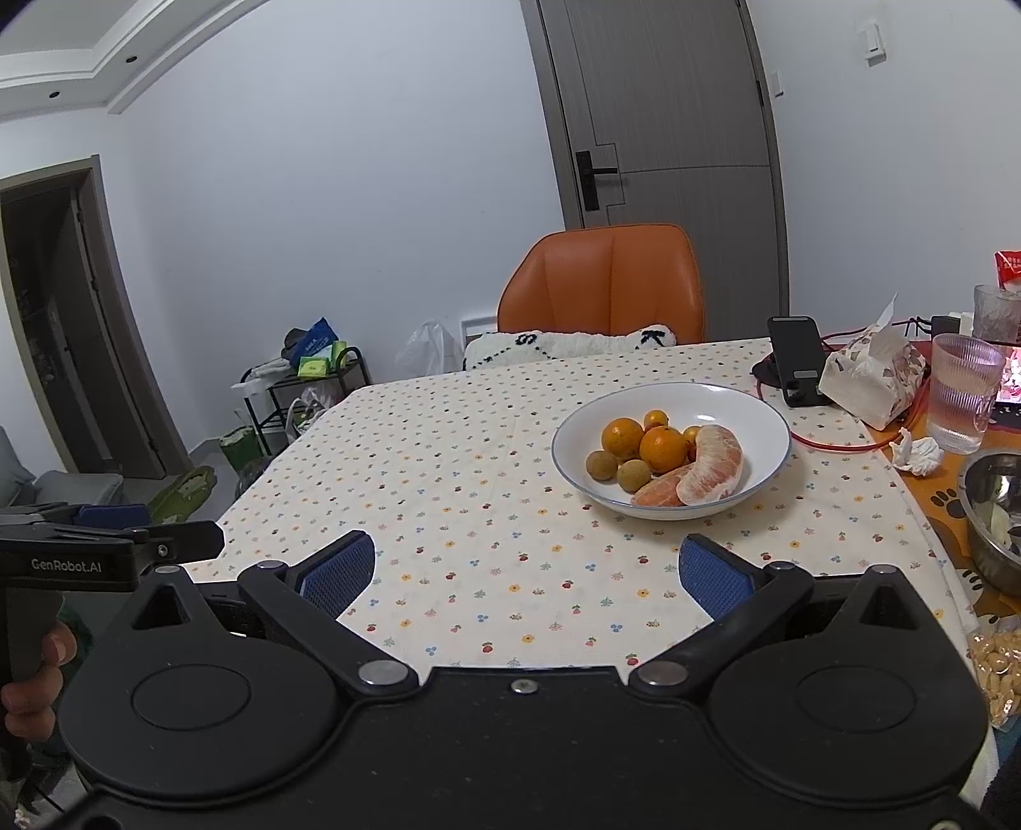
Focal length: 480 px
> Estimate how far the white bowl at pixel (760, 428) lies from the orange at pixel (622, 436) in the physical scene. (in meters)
roughly 0.127 meters
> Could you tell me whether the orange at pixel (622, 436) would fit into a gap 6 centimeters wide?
yes
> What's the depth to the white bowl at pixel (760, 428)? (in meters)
It's roughly 0.389 meters from the lens.
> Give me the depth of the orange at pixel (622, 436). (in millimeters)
About 415 millimeters.
